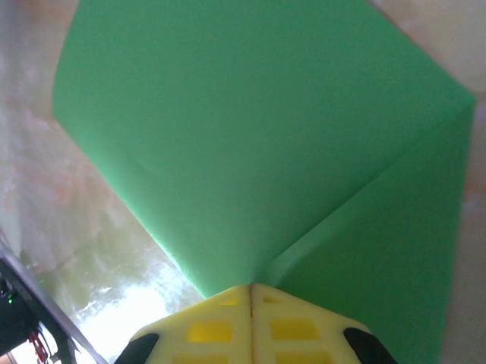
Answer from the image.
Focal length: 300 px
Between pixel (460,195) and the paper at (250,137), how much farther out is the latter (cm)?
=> about 2.5 centimetres
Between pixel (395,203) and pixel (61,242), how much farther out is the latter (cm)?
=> about 16.4 centimetres
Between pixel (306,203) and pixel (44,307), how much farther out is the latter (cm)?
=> about 25.2 centimetres
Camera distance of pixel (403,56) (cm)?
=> about 6.1 centimetres
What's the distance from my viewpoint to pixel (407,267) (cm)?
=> about 7.2 centimetres
